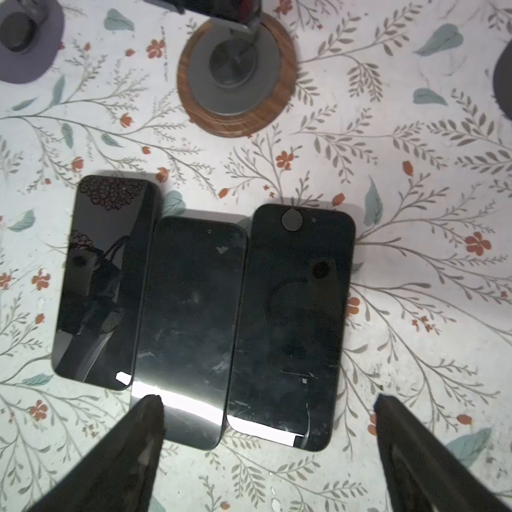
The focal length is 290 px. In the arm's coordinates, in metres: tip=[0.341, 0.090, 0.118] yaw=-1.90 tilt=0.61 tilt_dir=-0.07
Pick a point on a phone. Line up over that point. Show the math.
Phone: pixel (300, 248)
Going straight down, the gripper lands at: (293, 349)
Error right in the picture ≈ 0.006 m
Error up in the picture ≈ 0.063 m
Picture right, in the arm's axes = (cos(yaw), sin(yaw)) = (cos(-1.90), sin(-1.90)) = (-0.323, -0.946)
Picture up, in the arm's axes = (-sin(yaw), cos(yaw)) = (0.946, -0.323)
Move = error right × picture right + error up × picture up = 0.006 × (-0.323, -0.946) + 0.063 × (0.946, -0.323) = (0.058, -0.026) m
New position = tip + move = (0.341, 0.090) + (0.058, -0.026) = (0.399, 0.064) m
Length of the move = √(0.058² + (-0.026)²) = 0.064 m
Already lined up (within 0.02 m)? 0.064 ≥ 0.02, so no
